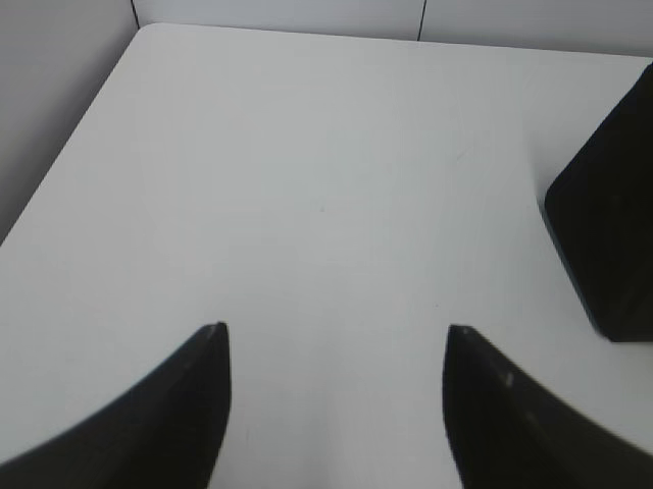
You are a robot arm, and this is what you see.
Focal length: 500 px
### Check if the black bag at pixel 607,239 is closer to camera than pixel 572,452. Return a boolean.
False

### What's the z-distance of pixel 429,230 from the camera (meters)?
0.463 m.

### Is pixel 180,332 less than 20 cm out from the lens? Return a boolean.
False

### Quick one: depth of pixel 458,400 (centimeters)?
10.9 cm.

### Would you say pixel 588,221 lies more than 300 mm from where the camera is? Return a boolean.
True

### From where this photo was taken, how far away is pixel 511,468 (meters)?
0.083 m.

